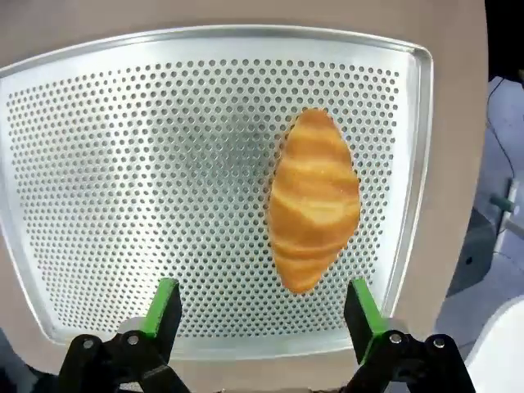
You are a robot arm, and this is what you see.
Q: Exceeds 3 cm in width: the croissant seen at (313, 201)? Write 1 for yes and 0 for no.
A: 1
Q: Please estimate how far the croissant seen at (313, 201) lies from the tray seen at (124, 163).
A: roughly 14.9 cm
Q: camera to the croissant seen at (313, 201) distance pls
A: 19.1 cm from the camera.
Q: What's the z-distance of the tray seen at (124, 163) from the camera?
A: About 21.8 cm from the camera.
